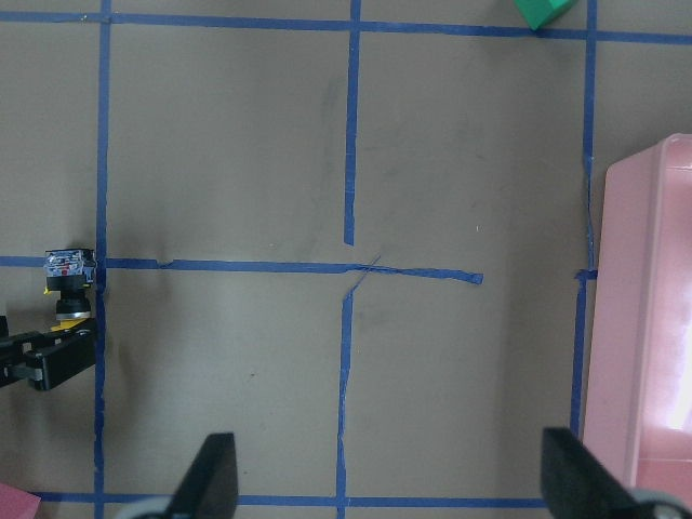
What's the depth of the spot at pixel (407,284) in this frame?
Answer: about 19.8 inches
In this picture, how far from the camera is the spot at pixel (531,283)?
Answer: about 19.9 inches
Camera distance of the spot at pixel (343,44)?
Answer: about 19.3 inches
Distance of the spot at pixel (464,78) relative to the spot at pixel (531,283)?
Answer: about 8.5 inches
